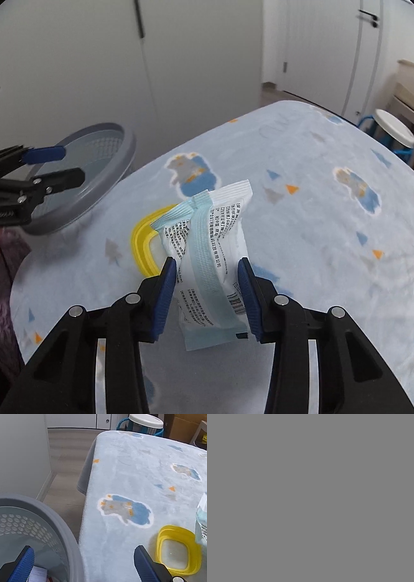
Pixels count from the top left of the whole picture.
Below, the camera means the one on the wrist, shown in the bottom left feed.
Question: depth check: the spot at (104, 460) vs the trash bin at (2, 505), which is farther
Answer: The spot at (104, 460)

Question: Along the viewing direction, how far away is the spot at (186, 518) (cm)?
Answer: 24.3 centimeters

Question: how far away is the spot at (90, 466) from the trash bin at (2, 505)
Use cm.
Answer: 34.5 centimeters

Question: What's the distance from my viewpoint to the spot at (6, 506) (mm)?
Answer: 222 millimeters

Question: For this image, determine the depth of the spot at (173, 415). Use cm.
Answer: 120.4 centimeters

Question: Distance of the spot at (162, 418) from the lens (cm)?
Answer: 121.5 centimeters

